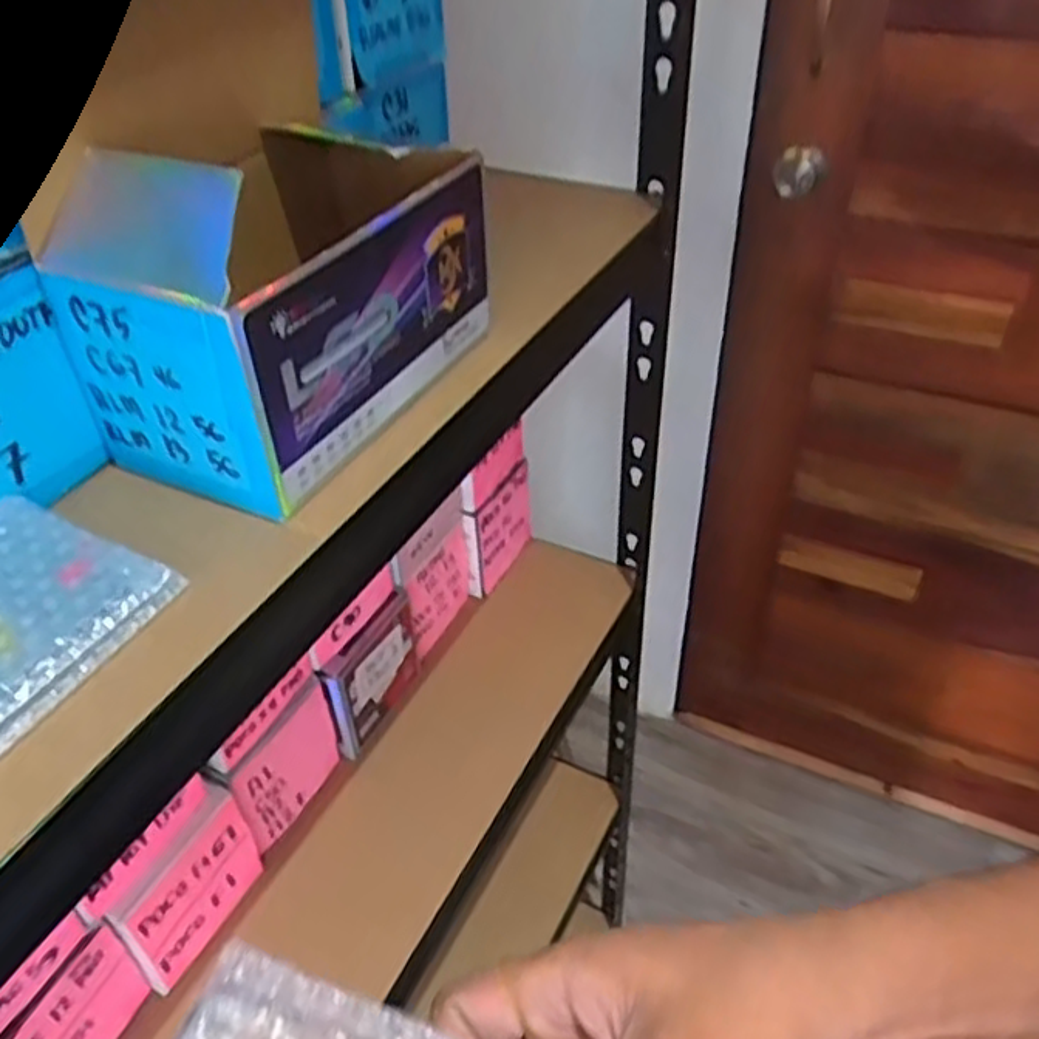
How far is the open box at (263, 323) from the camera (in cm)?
39.7
